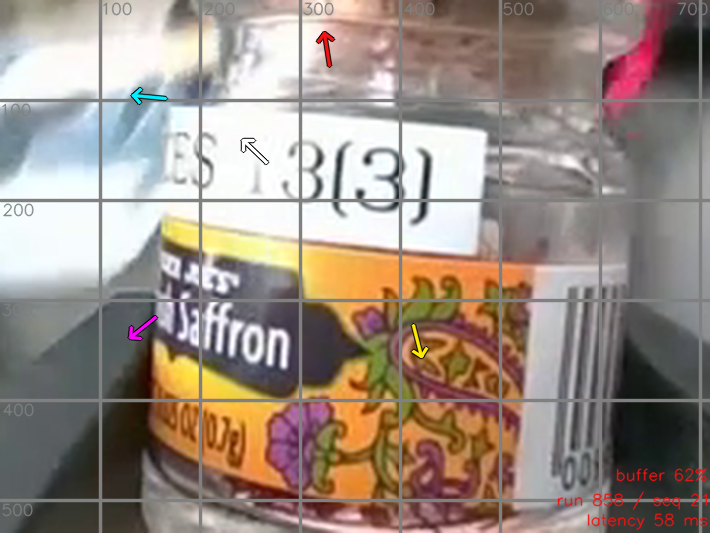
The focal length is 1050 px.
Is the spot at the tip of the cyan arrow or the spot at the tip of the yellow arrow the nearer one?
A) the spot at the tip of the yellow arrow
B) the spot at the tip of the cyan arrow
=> A
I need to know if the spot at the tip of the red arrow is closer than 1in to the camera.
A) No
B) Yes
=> A
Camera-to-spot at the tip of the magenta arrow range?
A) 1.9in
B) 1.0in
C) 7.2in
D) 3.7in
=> D
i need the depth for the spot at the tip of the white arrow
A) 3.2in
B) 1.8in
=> A
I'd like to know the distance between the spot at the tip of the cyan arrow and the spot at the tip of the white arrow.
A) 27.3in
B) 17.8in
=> B
